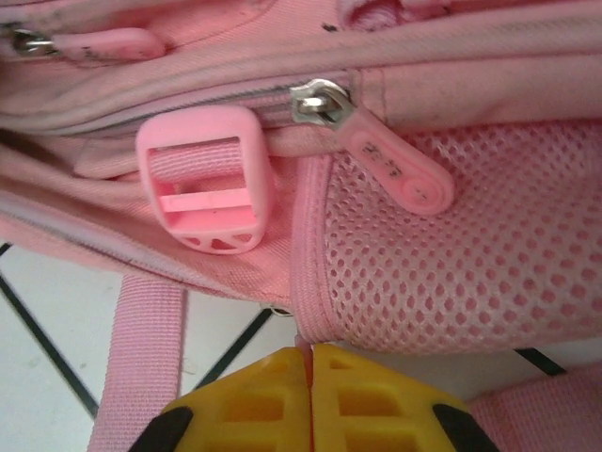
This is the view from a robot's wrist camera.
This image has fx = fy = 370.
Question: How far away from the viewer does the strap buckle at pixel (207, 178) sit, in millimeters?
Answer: about 93 millimeters

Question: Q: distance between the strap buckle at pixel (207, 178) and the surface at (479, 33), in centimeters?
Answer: about 6.8 centimeters

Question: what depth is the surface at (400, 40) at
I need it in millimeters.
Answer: about 78 millimeters

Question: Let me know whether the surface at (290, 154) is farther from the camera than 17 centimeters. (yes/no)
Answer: no

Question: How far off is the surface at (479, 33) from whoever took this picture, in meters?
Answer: about 0.075 meters

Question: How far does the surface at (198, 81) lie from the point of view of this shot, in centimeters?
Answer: about 8.9 centimeters

